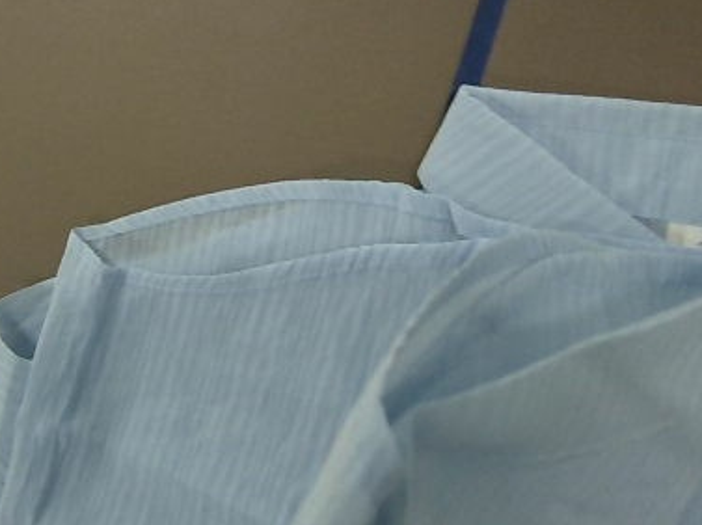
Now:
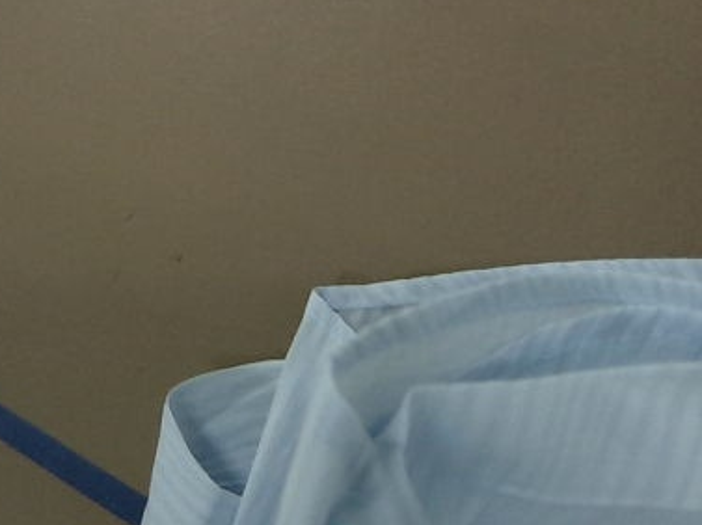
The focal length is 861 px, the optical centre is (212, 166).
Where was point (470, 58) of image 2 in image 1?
[150, 71]
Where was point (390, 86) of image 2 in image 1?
[106, 93]
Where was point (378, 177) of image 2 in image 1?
[105, 153]
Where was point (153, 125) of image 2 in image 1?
out of view
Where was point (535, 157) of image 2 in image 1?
[190, 129]
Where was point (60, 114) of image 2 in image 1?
out of view
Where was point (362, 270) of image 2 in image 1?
[101, 213]
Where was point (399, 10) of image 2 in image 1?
[107, 44]
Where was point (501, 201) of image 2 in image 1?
[174, 159]
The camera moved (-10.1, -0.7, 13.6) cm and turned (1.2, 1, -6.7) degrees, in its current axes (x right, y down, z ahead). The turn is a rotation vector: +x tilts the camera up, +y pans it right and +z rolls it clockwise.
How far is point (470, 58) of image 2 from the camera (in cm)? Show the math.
In image 1: (150, 71)
Lens distortion: small
Without the rotation = (150, 71) rotated by (-1.2, -1, 6.7) degrees = (146, 82)
Shift in x = 146 - 470 = -324 px
Pixels from centre = 146 - 212 = -66 px
Depth = (focal length · move right - pixels from centre · move ahead) / shift = (861 · (-10.1) - (-66) · 13.6) / (-324) = (-8696.1 - (-897.6)) / (-324) = -7798.5 / (-324) = 24.1 cm
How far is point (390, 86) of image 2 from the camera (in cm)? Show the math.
In image 1: (106, 93)
Lens distortion: small
Without the rotation = (106, 93) rotated by (-1.2, -1, 6.7) degrees = (99, 98)
Shift in x = 99 - 390 = -291 px
Pixels from centre = 99 - 212 = -113 px
Depth = (focal length · move right - pixels from centre · move ahead) / shift = (861 · (-10.1) - (-113) · 13.6) / (-291) = (-8696.1 - (-1536.8)) / (-291) = -7159.3 / (-291) = 24.6 cm
